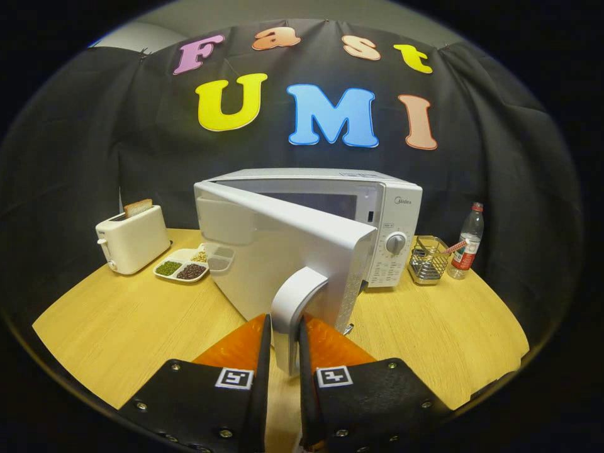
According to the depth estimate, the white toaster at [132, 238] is 40.7 cm from the camera.
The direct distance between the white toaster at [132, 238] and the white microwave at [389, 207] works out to 59.9 cm.
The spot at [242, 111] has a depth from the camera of 66.5 cm.
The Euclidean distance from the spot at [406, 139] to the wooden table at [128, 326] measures 106.6 cm.
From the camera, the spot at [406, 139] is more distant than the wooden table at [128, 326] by 42.5 cm.
